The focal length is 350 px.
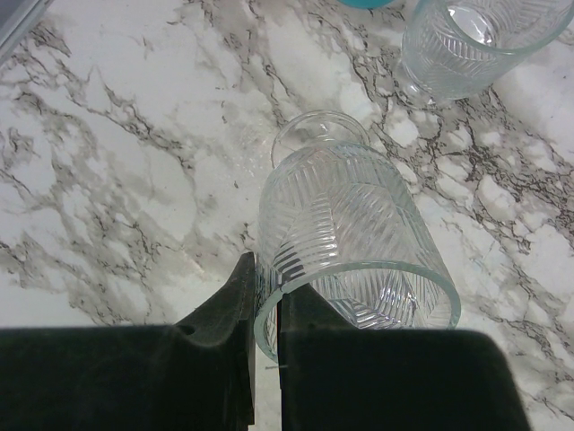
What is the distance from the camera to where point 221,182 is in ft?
0.941

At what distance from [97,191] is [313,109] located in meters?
0.192

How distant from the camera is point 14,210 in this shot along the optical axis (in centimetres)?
29.6

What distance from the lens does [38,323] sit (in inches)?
11.64

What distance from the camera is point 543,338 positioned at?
27.5 cm

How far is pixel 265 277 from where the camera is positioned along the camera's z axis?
126 millimetres

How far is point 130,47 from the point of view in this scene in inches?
11.42

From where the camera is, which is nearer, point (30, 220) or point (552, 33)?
point (552, 33)

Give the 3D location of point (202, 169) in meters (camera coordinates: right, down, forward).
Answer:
(-0.072, -0.040, 0.288)

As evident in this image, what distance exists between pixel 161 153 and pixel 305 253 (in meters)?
0.213

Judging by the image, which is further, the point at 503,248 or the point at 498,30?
the point at 503,248

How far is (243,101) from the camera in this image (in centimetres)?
28.6

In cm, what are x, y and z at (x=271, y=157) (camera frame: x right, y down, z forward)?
(-1.5, -4.9, 28.4)

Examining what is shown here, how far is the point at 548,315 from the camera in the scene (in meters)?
0.275

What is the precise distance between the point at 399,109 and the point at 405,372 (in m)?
0.279

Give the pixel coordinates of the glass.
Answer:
(345,224)

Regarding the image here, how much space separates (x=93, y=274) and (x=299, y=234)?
0.240 metres
